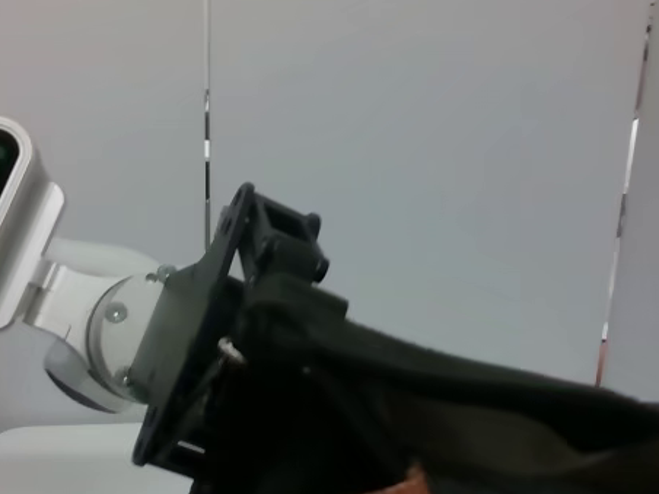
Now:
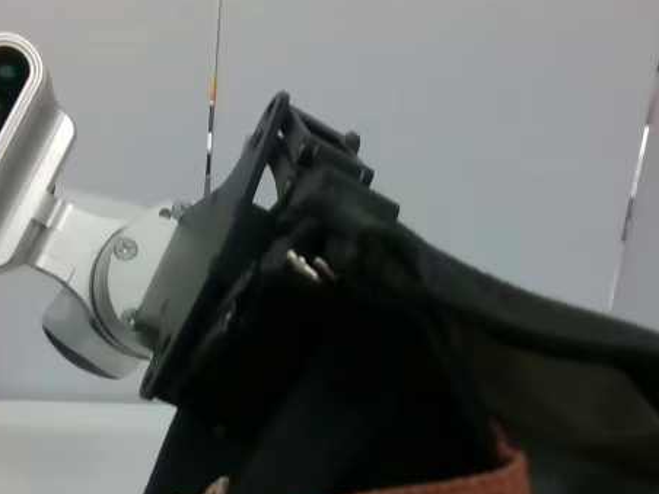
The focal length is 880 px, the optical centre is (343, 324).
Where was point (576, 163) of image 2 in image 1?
[568, 165]
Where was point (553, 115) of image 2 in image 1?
[542, 119]
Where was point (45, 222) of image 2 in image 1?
[41, 284]
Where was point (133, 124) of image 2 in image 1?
[133, 154]
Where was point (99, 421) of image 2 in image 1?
[117, 442]
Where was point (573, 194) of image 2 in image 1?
[567, 194]
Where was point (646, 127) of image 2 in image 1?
[635, 125]
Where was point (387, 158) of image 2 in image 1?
[381, 171]
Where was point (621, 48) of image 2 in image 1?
[606, 50]
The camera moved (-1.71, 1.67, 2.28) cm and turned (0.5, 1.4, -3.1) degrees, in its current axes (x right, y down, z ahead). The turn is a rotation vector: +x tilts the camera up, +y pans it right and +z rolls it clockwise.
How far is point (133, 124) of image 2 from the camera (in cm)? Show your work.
Same point in image 1: (133, 154)
Lens distortion: small
Without the rotation = (133, 154) rotated by (-0.5, -1.4, 3.1) degrees = (120, 149)
Parallax in y = 149 - 124 = 25 px
Pixels from centre = 149 - 324 = -175 px
Depth = (focal length · move down - pixels from centre · move ahead) / parallax = (880 · 1.67 - (-175) · 2.28) / 25 = (1469.6 - (-399)) / 25 = 1868.6 / 25 = 74.7 cm
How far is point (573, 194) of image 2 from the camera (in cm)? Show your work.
Same point in image 1: (567, 194)
Lens distortion: small
Without the rotation = (567, 194) rotated by (-0.5, -1.4, 3.1) degrees = (550, 214)
Parallax in x = 550 - 573 = -23 px
Pixels from centre = 550 - 343 = 207 px
Depth = (focal length · move right - pixels from centre · move ahead) / parallax = (880 · (-1.71) - 207 · 2.28) / (-23) = (-1504.8 - 471.96) / (-23) = -1976.76 / (-23) = 85.9 cm
